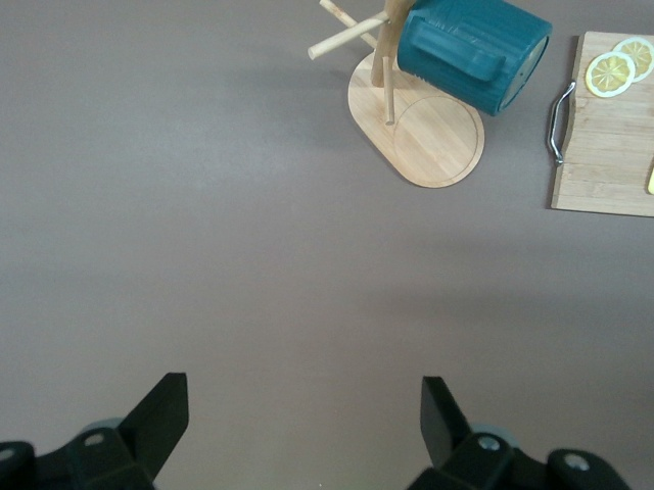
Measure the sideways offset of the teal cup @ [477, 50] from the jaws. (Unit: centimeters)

Best guess: 11.7 centimeters right.

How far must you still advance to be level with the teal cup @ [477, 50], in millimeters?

Looks like 138 millimeters.

